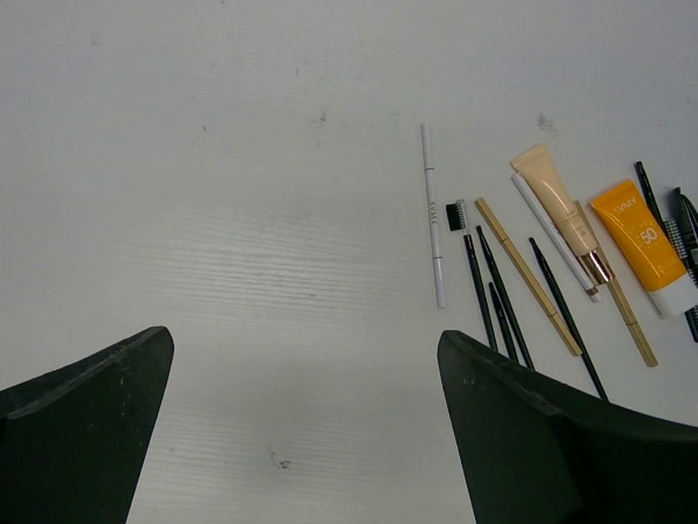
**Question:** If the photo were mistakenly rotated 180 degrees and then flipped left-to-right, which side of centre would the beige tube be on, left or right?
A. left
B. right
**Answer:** B. right

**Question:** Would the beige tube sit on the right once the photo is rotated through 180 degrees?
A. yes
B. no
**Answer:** B. no

